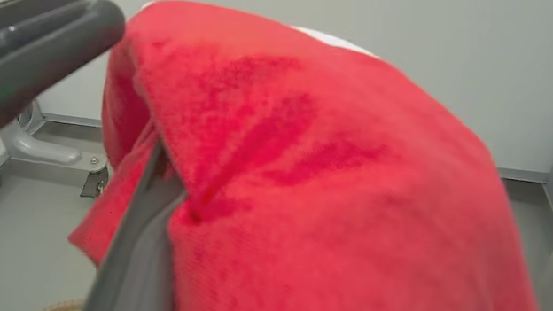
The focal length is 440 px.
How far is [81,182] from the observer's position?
82.0 cm

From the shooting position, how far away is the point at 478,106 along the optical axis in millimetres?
680

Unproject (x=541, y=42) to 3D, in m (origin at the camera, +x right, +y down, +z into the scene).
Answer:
(0.328, -0.146, 0.607)

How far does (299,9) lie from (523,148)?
1.236ft

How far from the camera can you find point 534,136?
0.69m

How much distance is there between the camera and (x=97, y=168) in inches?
29.66

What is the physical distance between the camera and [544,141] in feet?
2.29

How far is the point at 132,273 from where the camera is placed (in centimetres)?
6.8

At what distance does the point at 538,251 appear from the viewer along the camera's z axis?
0.72 m

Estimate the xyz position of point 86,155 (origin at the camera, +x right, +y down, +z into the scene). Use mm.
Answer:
(-352, 5, 773)

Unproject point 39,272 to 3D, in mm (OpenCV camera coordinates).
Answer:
(-376, 192, 667)

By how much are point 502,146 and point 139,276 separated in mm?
734

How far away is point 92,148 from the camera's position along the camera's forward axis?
0.89 meters

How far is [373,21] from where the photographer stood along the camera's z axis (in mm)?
623
